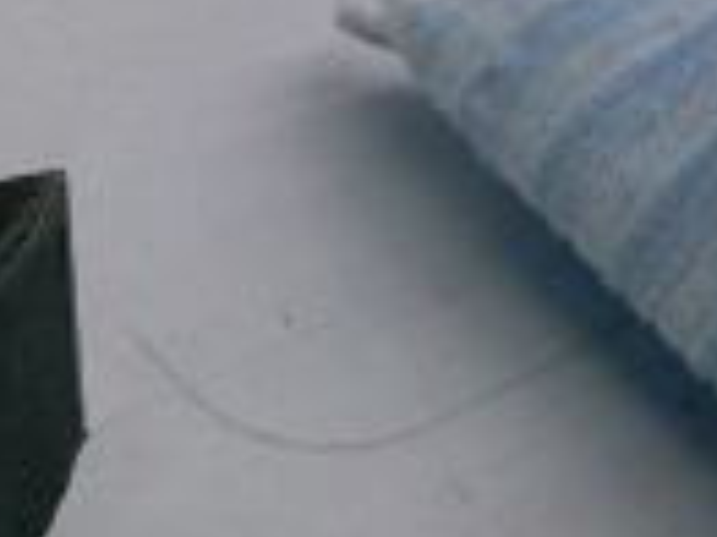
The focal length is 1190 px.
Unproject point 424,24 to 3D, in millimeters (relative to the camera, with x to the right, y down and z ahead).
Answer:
(12, -45, 214)

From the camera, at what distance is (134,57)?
0.24 metres

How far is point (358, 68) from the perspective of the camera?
0.809 feet

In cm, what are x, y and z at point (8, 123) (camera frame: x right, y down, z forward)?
(-6.4, -2.7, 21.4)

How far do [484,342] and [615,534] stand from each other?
0.126ft

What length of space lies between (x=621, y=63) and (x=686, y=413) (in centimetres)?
5.8

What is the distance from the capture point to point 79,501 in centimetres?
16.1

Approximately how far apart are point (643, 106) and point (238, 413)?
0.08m

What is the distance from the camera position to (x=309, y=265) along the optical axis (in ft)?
0.66

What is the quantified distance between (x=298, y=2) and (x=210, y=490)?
5.16 inches

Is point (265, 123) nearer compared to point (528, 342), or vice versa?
point (528, 342)

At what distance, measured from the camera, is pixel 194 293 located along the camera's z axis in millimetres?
193

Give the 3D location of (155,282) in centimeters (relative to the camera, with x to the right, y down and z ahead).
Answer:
(-3.3, 0.2, 19.2)

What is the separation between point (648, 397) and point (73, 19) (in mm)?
136

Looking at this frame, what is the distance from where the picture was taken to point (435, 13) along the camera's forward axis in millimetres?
214

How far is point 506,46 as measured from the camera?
201mm

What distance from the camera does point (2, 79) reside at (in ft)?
0.73

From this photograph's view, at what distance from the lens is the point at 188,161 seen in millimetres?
216

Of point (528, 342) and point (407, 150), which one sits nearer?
point (528, 342)

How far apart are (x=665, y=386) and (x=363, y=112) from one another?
0.08 m
